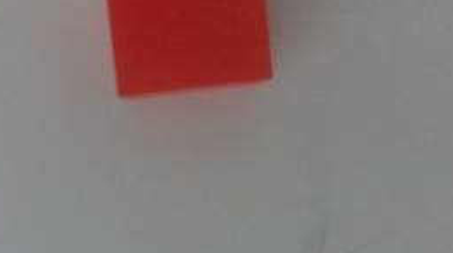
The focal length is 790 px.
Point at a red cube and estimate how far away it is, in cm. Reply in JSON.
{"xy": [188, 7], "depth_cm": 24.2}
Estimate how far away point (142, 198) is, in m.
0.297
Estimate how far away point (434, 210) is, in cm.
29.6
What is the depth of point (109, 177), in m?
0.297
